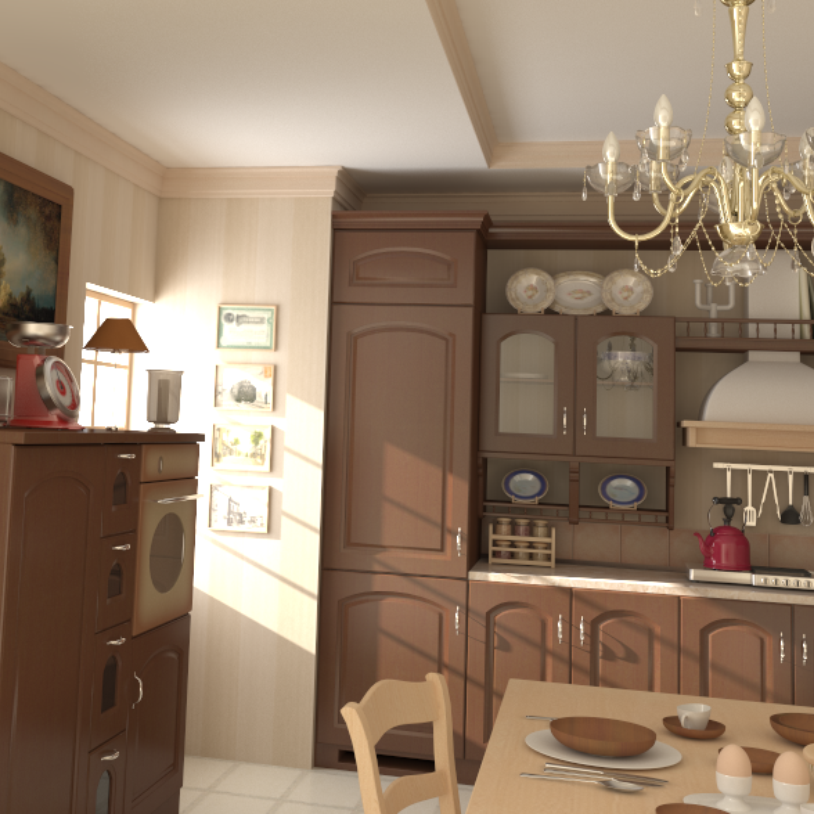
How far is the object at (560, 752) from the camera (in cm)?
243.6
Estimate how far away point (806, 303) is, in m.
5.182
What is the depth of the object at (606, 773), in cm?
227.2
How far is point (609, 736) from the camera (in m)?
2.418
